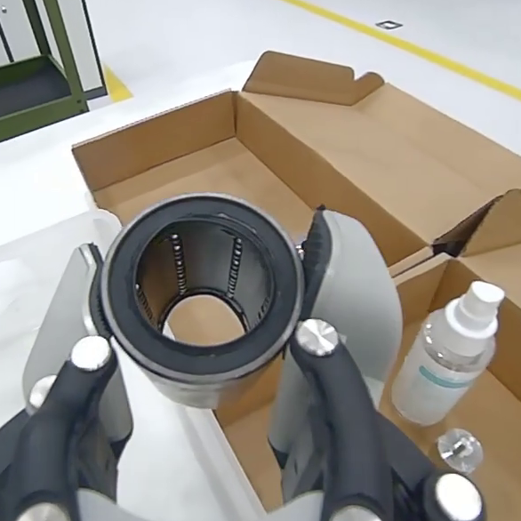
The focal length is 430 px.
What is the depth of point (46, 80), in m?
1.20
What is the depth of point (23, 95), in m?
1.16
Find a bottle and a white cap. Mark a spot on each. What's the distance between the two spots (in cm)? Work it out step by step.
Bottle: pixel (452, 348), depth ≈ 22.8 cm
White cap: pixel (472, 316), depth ≈ 21.4 cm
Gap in the image plane ≈ 2.0 cm
Depth gap = 22.8 - 21.4 = 1.4 cm
Straight-line distance = sqrt(gap in the image plane^2 + depth gap^2) = sqrt(2.0^2 + 1.4^2) = 2.4 cm
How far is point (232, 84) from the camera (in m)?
0.67
